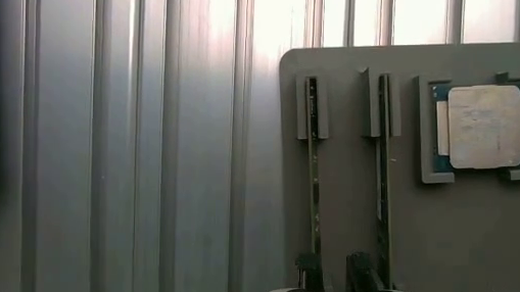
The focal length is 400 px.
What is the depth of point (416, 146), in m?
0.220
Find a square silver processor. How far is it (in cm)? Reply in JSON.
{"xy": [483, 119], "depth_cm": 20.9}
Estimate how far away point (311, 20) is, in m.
0.229
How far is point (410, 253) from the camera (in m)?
0.223
